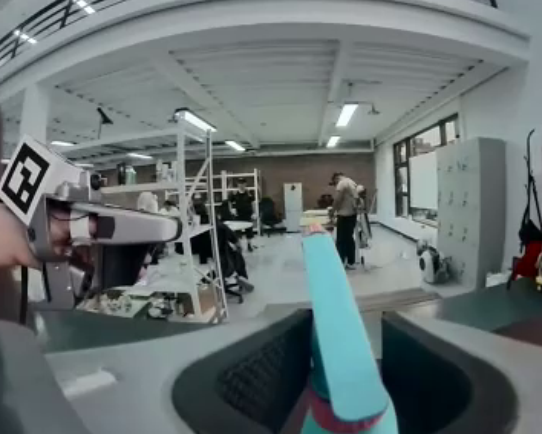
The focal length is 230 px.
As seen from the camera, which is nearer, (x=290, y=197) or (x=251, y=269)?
(x=251, y=269)

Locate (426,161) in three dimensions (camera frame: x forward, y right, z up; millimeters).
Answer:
(3905, 3115, 1130)

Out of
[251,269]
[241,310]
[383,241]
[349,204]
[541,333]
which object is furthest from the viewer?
[383,241]

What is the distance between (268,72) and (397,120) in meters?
3.227

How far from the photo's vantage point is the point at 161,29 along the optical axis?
1618 millimetres

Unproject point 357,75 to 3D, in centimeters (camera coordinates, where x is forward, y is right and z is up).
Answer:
(260.7, 104.9, 189.5)

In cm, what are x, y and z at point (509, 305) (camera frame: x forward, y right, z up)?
(105.3, 164.7, -72.1)

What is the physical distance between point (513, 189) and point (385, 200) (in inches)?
139.13

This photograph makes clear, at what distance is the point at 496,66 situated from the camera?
4.753 ft

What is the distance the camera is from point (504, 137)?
5.305 ft

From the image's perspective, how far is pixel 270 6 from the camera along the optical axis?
4.742ft

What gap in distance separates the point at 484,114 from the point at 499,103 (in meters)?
0.299

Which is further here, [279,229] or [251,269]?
[279,229]

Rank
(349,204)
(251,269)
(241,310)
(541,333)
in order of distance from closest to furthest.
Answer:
(541,333) → (241,310) → (349,204) → (251,269)

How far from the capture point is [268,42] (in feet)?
6.848

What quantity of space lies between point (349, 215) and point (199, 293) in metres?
2.234

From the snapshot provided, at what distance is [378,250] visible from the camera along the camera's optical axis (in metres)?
4.208

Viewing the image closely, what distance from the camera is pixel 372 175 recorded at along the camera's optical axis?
515.4 cm

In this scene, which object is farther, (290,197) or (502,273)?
(290,197)

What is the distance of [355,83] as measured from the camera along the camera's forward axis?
2846 mm

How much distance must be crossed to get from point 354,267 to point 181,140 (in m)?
2.961

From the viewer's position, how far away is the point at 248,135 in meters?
5.106

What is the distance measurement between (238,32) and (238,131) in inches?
129.40
